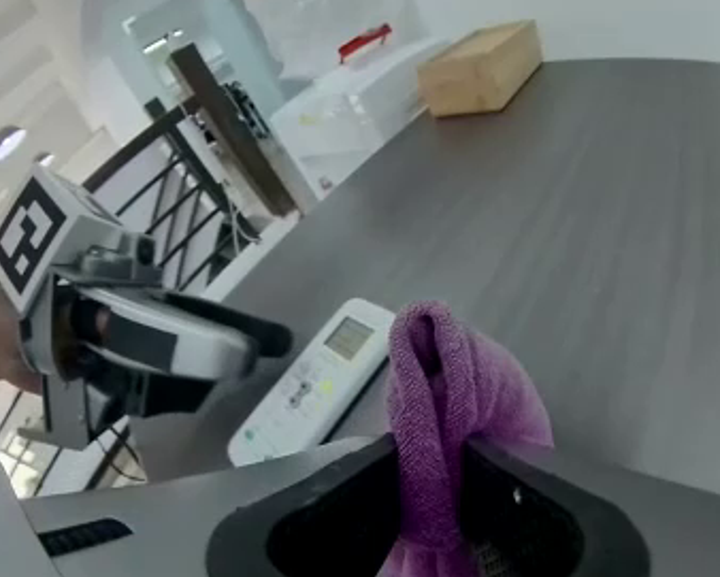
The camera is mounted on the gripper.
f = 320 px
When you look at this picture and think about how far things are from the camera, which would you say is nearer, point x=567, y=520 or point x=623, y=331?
point x=567, y=520
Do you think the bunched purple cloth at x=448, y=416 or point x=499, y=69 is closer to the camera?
bunched purple cloth at x=448, y=416
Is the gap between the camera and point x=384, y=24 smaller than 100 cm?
Yes.
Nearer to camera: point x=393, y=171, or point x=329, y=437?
point x=329, y=437
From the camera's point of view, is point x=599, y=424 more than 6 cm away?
Yes.
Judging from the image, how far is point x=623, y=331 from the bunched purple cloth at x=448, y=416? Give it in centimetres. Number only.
11.8
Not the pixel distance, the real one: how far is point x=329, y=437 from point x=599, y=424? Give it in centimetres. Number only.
14.5
